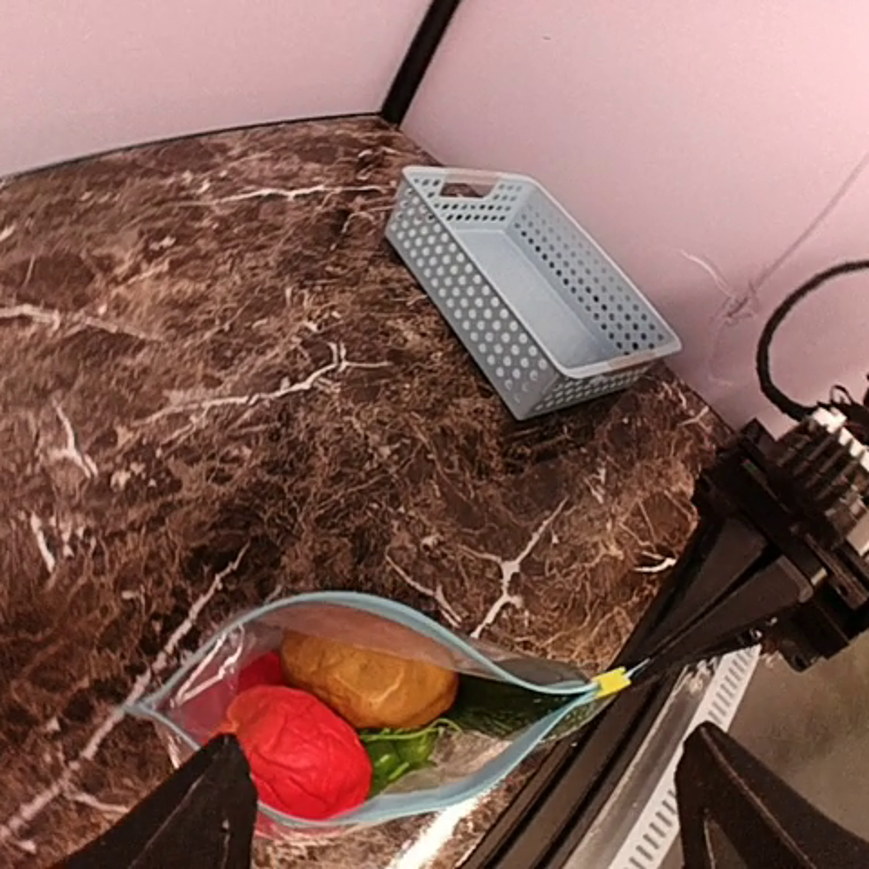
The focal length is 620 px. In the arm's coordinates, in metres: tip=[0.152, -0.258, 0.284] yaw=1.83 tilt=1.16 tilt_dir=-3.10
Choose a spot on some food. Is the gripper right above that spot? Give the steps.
Food: pixel (310, 764)
Spot straight below the gripper: (293, 816)
Offset right in the image: about 0.003 m
Offset up in the image: about 0.020 m
Image right, in the arm's axes = (cos(yaw), sin(yaw)) = (cos(1.83), sin(1.83)) = (-0.256, 0.967)
Image up, in the arm's axes = (-sin(yaw), cos(yaw)) = (-0.967, -0.256)
Move = offset right * image right + offset up * image up = 0.003 * (-0.256, 0.967) + 0.020 * (-0.967, -0.256) = (-0.020, -0.002) m
New position = tip + move = (0.152, -0.258) + (-0.020, -0.002) = (0.132, -0.260) m
Length of the move = sqrt((-0.020)^2 + (-0.002)^2) = 0.02010 m
Lined up (within 0.02 m)? 0.02010 >= 0.02, so no
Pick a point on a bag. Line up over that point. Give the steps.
Bag: pixel (515, 701)
Spot straight below the gripper: (293, 816)
Offset right in the image: about 0.082 m
Offset up in the image: about 0.051 m
Image right, in the arm's axes = (cos(yaw), sin(yaw)) = (cos(1.83), sin(1.83)) = (-0.256, 0.967)
Image up, in the arm's axes = (-sin(yaw), cos(yaw)) = (-0.967, -0.256)
Move = offset right * image right + offset up * image up = 0.082 * (-0.256, 0.967) + 0.051 * (-0.967, -0.256) = (-0.070, 0.066) m
New position = tip + move = (0.152, -0.258) + (-0.070, 0.066) = (0.082, -0.192) m
Length of the move = sqrt((-0.070)^2 + 0.066^2) = 0.096 m
Lined up to begin with (within 0.02 m)? 0.096 >= 0.02, so no
